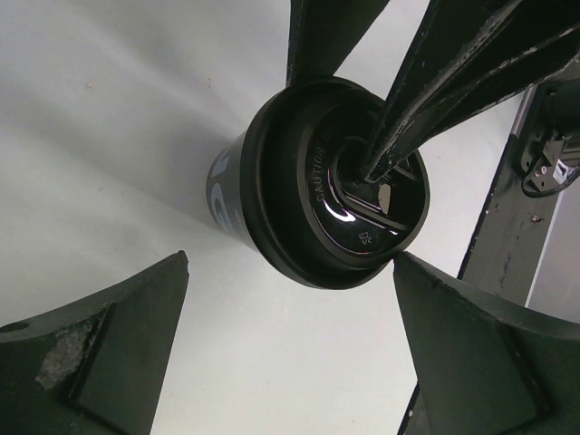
Distance from camera to the cup seen at [272, 208]: does it exceed 29 centimetres?
Answer:
no
Distance from camera to the point at [478, 256]: does it exceed 70 centimetres?
Answer:
no
Distance from camera to the point at [113, 238]: does it exceed 10 centimetres?
Answer:
yes
Distance from camera to the point at [176, 357]: does it exceed 50 centimetres?
Answer:
no
Distance from camera to the point at [56, 90]: does it exceed 8 centimetres?
Answer:
yes
Distance from camera to the point at [223, 232]: does it exceed 10 centimetres?
Answer:
yes
